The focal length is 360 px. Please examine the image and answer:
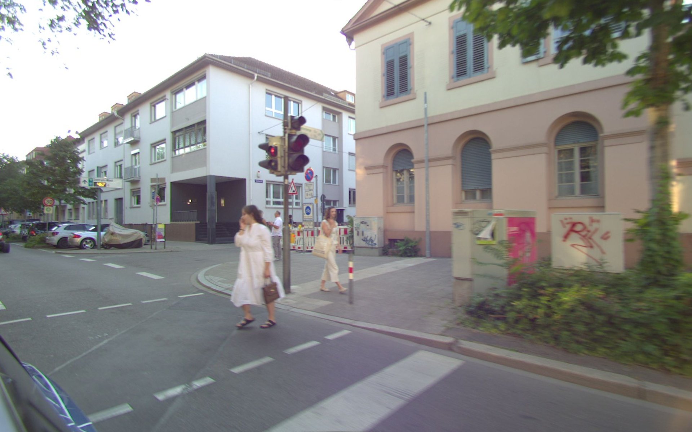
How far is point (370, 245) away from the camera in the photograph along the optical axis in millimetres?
12963

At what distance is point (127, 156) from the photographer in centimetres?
3051

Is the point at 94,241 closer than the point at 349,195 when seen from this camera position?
Yes

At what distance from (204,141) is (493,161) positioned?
17731mm

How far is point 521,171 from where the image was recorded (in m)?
10.1

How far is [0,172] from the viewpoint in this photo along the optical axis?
45.1m

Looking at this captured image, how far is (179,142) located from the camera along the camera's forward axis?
24.5m

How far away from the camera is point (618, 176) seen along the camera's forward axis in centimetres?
869

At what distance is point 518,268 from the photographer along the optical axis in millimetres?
4495

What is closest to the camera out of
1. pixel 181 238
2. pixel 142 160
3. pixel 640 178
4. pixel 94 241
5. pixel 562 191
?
pixel 640 178

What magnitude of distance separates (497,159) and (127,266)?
12.8m

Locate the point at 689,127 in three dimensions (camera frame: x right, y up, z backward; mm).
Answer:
(7929, 1928, -8179)

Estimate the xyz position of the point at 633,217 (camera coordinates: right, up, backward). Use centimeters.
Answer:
(692, -6, -850)

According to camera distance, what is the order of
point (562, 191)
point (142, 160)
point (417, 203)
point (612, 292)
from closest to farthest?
point (612, 292) < point (562, 191) < point (417, 203) < point (142, 160)

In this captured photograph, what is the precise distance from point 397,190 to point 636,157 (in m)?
6.92

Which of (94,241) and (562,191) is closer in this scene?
(562,191)

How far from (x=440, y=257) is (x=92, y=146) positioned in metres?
40.2

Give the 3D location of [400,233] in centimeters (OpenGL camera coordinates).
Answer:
(218, -66, -1299)

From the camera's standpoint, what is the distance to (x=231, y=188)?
2426cm

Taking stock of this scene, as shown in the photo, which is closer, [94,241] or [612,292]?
[612,292]

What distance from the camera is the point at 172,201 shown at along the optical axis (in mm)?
24895

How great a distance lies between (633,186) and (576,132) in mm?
1957

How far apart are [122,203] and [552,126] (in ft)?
109
